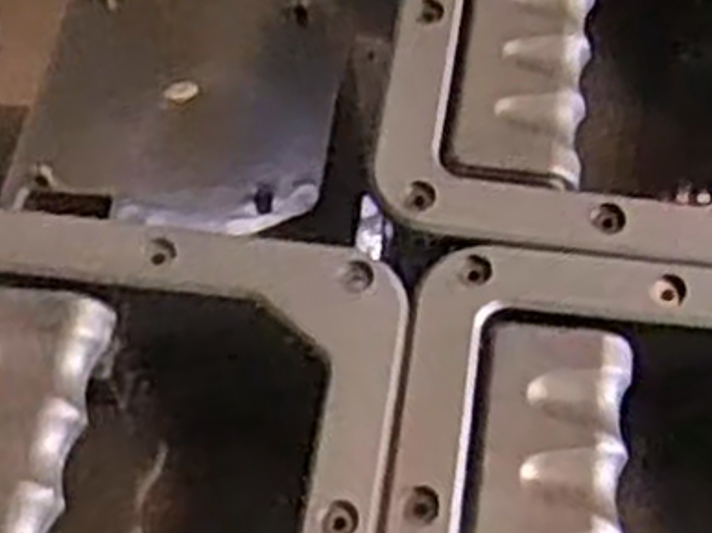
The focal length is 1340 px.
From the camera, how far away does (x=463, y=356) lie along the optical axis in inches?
13.51

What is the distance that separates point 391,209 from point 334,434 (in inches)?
2.57

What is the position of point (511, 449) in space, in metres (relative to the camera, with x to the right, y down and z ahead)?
(0.039, 0.045, 0.331)

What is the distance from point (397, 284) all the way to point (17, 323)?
96mm

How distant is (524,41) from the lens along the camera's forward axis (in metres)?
0.39

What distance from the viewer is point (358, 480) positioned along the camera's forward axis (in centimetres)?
33.2

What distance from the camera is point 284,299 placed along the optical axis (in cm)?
35.5

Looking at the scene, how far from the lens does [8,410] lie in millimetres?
343

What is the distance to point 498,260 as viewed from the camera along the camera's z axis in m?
0.36

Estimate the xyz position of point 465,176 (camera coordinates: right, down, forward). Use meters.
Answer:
(0.030, -0.025, 0.369)

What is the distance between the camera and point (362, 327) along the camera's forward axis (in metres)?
0.35

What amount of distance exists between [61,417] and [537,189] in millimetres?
137

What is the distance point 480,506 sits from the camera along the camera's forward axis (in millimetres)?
324

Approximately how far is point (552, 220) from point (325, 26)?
15.1 cm

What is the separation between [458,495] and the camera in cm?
32.7

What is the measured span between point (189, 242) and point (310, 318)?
4.0 cm

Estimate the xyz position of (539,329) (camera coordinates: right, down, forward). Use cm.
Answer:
(4.8, 1.6, 34.6)
